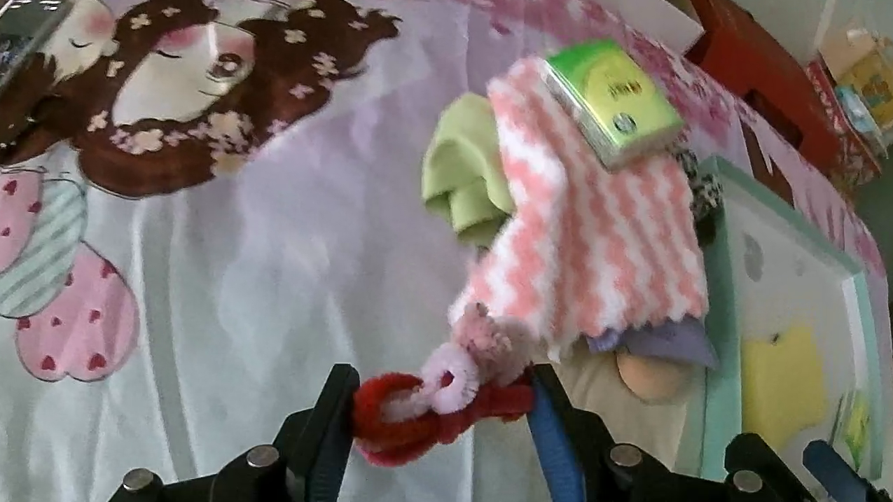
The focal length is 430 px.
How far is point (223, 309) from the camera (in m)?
0.153
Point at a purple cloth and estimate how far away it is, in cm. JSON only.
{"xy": [665, 344], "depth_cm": 16.8}
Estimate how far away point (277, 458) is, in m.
0.073
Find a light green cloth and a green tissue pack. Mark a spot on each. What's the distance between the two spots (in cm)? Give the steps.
Light green cloth: pixel (459, 176), depth ≈ 19.0 cm
Green tissue pack: pixel (616, 103), depth ≈ 17.6 cm
Offset across the image ≈ 8.0 cm
Depth offset = 19.0 − 17.6 = 1.4 cm
Straight-line distance = √(offset across the image² + depth offset²) = √(8.0² + 1.4²) = 8.1 cm
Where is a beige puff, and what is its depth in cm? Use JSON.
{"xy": [651, 379], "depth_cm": 18.2}
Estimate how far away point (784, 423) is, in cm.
17.9
